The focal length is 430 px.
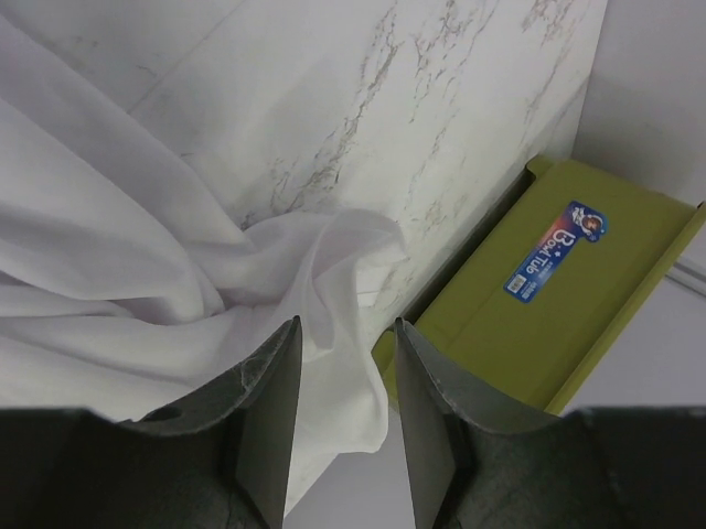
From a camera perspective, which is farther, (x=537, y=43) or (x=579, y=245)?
(x=579, y=245)

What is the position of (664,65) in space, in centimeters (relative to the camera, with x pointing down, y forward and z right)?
(-19.3, 41.2, 30.3)

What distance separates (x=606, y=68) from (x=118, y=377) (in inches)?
20.89

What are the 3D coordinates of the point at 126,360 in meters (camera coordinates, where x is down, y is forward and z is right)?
(0.034, 0.153, -0.080)

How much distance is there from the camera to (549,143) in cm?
50.3

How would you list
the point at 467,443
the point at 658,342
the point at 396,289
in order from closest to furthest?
the point at 467,443
the point at 396,289
the point at 658,342

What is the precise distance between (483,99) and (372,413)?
25.2 cm

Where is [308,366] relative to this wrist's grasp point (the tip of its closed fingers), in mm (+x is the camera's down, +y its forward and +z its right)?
(29, 62, -19)

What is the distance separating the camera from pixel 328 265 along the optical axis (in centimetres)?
21.2

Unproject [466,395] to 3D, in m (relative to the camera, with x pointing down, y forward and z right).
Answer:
(0.024, 0.081, 0.022)

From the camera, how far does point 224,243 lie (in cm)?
20.4

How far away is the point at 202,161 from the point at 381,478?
1.842 ft

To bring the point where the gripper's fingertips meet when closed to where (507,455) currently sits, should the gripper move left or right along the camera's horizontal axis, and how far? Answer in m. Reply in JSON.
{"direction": "right", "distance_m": 0.019}

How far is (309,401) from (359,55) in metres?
0.18

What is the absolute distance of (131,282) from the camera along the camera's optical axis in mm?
146

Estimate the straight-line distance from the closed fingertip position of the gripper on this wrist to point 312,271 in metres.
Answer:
0.07

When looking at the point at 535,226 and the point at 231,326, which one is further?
the point at 535,226

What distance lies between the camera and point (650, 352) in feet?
1.94

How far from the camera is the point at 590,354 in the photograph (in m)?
0.37

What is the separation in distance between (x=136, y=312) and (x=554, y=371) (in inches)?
13.57

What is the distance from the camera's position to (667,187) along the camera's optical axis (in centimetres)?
52.3

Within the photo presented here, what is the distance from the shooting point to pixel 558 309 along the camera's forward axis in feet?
1.30

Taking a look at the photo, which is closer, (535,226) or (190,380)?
(190,380)

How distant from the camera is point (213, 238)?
0.657 ft

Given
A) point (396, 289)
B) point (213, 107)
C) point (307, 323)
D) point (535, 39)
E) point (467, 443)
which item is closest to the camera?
point (467, 443)

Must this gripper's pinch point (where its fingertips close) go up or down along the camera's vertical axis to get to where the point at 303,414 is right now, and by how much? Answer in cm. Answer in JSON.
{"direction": "down", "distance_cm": 5.5}

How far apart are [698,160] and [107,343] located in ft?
1.91
